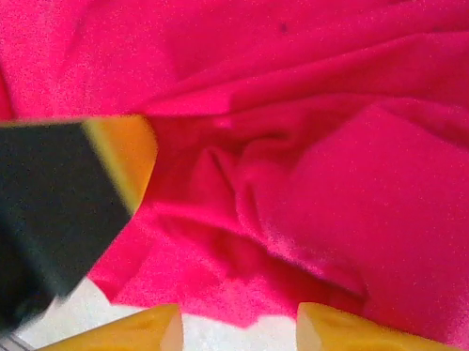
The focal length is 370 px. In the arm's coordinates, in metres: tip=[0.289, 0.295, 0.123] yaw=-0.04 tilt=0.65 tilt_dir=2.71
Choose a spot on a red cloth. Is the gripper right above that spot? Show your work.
Red cloth: pixel (340, 106)
Going straight down, the gripper lands at: (349, 227)
Offset right in the picture ≈ -0.004 m
Offset up in the picture ≈ 0.052 m
Picture right, in the arm's axes = (cos(yaw), sin(yaw)) = (cos(-0.04), sin(-0.04)) = (0.999, -0.040)
Picture up, in the arm's axes = (-sin(yaw), cos(yaw)) = (0.040, 0.999)
Move = offset right × picture right + offset up × picture up = -0.004 × (0.999, -0.040) + 0.052 × (0.040, 0.999) = (-0.002, 0.052) m
New position = tip + move = (0.289, 0.295) + (-0.002, 0.052) = (0.287, 0.347) m
Distance to move = √((-0.002)² + 0.052²) = 0.052 m
Lined up (within 0.02 m)? 0.052 ≥ 0.02, so no
